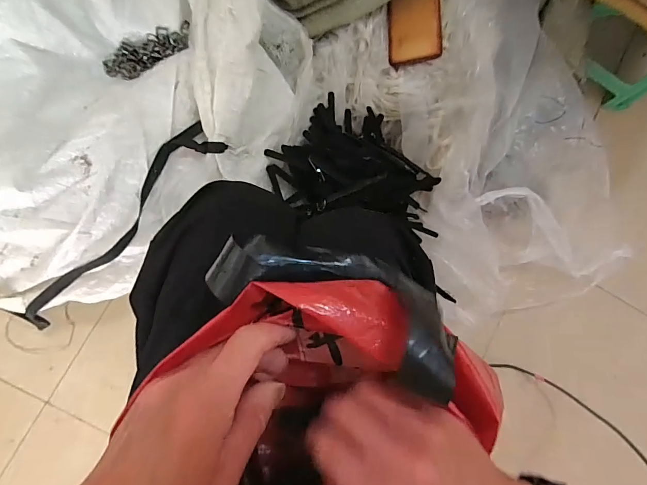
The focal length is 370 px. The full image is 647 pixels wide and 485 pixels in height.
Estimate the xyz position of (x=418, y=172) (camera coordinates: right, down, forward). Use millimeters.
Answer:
(152, -112, 579)

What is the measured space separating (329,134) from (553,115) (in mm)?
350

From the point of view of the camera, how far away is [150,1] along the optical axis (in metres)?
0.487

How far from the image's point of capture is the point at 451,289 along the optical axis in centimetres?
59.6

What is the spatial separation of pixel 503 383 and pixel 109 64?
32.98 inches

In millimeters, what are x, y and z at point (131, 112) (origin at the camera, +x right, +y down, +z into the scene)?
(-236, -161, 465)

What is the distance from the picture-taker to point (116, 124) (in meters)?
0.466

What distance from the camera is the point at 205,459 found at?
17.0 cm

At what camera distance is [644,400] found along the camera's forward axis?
0.758 metres

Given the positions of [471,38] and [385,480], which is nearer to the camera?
[385,480]

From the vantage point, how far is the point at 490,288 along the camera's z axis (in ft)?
1.859

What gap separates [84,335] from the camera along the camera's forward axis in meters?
0.626

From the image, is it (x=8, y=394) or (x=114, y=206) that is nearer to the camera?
(x=114, y=206)

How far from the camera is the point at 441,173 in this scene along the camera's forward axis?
556 millimetres

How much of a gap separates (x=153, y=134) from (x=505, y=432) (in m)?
0.797

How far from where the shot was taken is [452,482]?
0.181 m

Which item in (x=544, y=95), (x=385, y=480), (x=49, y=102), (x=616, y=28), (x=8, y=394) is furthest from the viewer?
(x=616, y=28)

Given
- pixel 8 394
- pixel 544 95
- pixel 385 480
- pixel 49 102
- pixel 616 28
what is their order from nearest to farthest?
pixel 385 480
pixel 49 102
pixel 544 95
pixel 8 394
pixel 616 28

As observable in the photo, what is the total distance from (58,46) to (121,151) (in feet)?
0.520

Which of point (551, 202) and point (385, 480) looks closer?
point (385, 480)

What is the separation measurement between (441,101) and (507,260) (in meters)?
0.299

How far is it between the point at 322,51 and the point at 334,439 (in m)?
0.517

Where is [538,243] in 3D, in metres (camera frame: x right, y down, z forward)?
(0.358, 0.001, 0.606)
